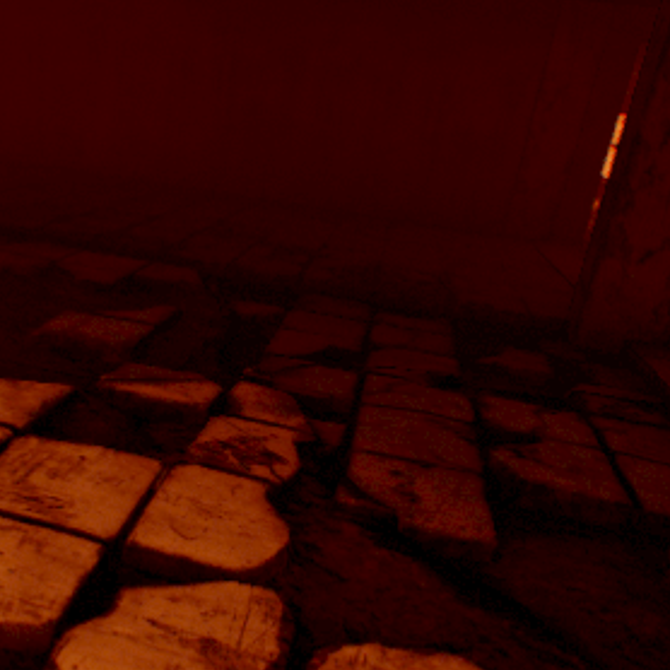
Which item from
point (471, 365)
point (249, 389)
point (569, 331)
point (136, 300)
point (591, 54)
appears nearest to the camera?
point (249, 389)

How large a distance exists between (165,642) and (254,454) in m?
1.09

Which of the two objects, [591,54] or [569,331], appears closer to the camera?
[569,331]

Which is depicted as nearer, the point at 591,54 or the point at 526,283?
the point at 526,283

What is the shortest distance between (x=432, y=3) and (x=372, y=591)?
891 centimetres

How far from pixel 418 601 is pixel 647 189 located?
3.87m

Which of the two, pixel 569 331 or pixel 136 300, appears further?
pixel 569 331

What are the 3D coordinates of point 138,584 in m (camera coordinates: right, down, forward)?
(-0.55, 0.70, 2.04)

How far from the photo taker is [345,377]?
4073 millimetres

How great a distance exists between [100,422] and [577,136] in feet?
27.6

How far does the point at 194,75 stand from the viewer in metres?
10.2

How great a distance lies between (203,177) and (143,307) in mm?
6106

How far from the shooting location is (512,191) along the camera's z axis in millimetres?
10265

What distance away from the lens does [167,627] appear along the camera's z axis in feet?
5.89

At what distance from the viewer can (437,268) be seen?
719 centimetres

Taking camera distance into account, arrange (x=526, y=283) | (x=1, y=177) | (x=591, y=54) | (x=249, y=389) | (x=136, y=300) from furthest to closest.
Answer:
(x=591, y=54)
(x=1, y=177)
(x=526, y=283)
(x=136, y=300)
(x=249, y=389)

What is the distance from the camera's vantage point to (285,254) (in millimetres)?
6739

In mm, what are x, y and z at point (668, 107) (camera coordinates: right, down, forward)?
(1949, -1336, 5200)

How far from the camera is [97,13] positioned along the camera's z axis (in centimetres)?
1011

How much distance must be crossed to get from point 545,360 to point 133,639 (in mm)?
4023

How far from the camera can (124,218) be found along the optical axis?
23.9ft

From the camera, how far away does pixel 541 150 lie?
10128 mm

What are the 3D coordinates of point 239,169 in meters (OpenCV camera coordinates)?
(-1.34, -2.15, 10.44)
